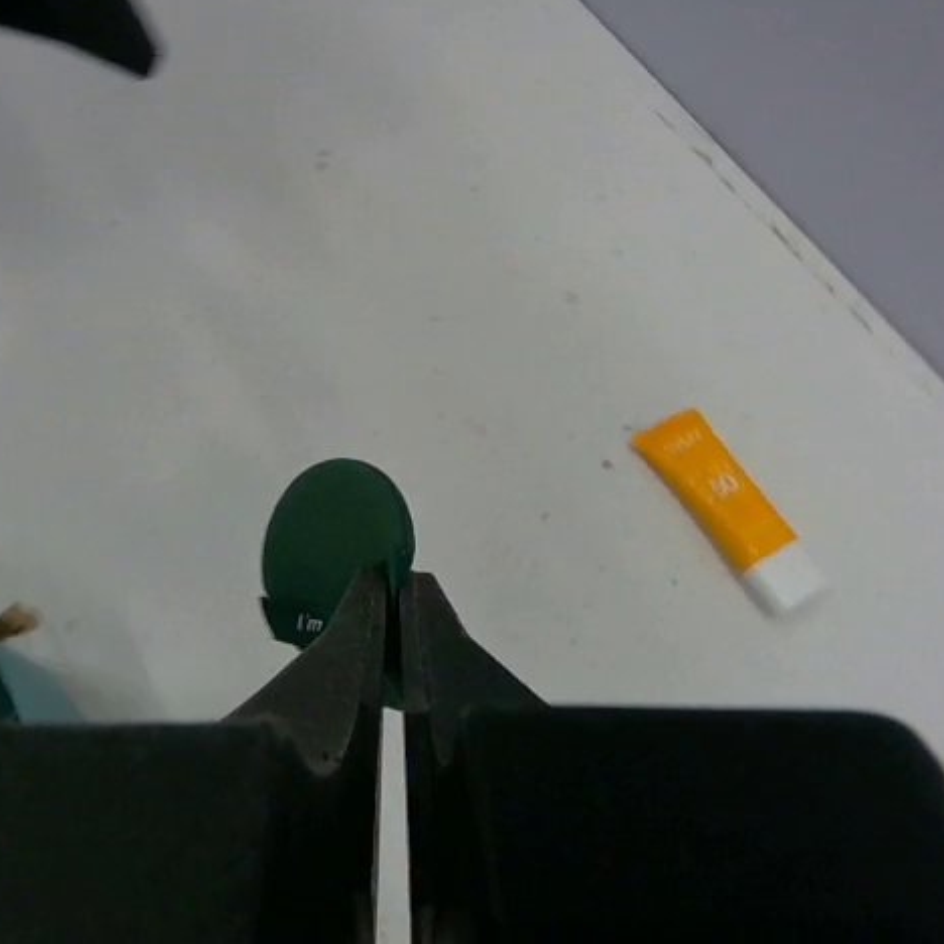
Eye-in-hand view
> Which direction, left or right in the image, do you nudge the orange packet at pixel x=727, y=511 to move it farther from the compact?
Right.
> Sorting items by how far they are from the camera, farthest first, does the orange packet at pixel x=727, y=511 come after the compact?
No.
> In standard image pixel coordinates, would the check x(the compact) > x(the orange packet at pixel x=727, y=511) pass?
No.
> Compared with the orange packet at pixel x=727, y=511, does the compact need the focus ring turned more toward infinity?
No.
